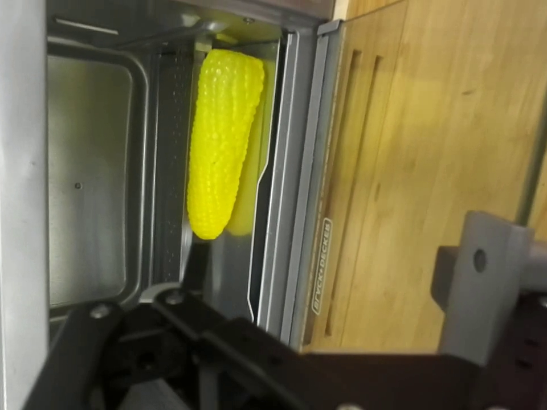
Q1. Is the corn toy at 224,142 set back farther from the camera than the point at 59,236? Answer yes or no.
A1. no

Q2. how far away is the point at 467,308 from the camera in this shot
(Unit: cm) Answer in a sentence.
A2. The point at 467,308 has a depth from the camera of 12.8 cm.

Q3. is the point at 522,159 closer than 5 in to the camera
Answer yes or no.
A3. no

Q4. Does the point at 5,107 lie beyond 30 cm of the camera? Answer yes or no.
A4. no

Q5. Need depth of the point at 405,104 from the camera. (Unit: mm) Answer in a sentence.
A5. The estimated depth of the point at 405,104 from the camera is 299 mm.

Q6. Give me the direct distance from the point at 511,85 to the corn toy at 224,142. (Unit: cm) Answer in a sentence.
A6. As the crow flies, the point at 511,85 to the corn toy at 224,142 is 19.2 cm.

